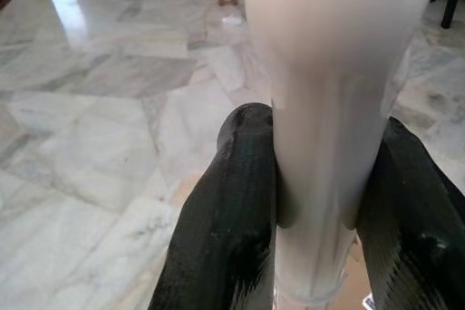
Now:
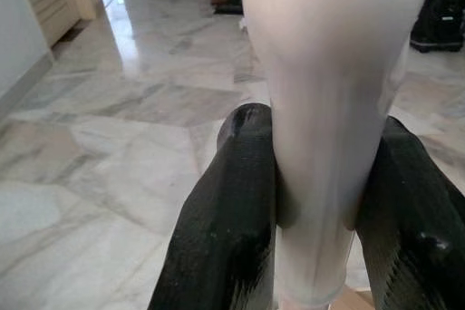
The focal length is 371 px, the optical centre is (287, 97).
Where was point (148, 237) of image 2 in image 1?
[102, 215]
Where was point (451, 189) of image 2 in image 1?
on the gripper
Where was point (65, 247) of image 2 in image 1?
[10, 233]
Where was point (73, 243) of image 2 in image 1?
[19, 229]
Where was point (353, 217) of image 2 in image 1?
on the gripper
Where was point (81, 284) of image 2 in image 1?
[31, 270]
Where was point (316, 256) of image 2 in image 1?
on the gripper
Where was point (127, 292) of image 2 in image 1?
[83, 274]
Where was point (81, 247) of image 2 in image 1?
[28, 233]
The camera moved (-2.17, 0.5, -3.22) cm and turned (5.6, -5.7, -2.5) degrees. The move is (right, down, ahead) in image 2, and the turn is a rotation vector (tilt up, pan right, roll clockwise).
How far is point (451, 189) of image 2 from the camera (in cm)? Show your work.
In image 1: it moves with the camera, so can't triangulate
Depth by eye ≈ 6.3 cm
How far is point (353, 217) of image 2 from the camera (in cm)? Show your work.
In image 1: it moves with the camera, so can't triangulate
Depth by eye ≈ 8.1 cm
